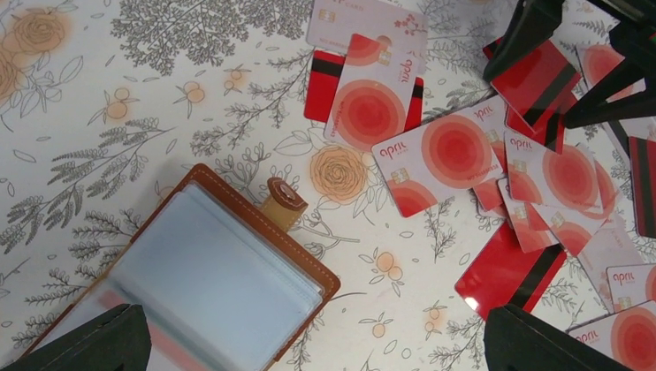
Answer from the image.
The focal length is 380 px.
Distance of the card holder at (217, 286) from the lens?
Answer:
198 millimetres
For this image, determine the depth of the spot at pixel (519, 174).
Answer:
288 millimetres
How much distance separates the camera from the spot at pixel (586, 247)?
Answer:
293 millimetres
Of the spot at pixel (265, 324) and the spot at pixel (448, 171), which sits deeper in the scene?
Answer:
the spot at pixel (448, 171)
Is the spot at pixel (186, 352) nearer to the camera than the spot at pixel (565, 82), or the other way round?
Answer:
the spot at pixel (186, 352)
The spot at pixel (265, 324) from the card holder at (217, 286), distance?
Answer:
32 millimetres
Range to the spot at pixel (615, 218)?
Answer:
308 millimetres
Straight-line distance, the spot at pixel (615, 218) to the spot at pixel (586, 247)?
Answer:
41 millimetres
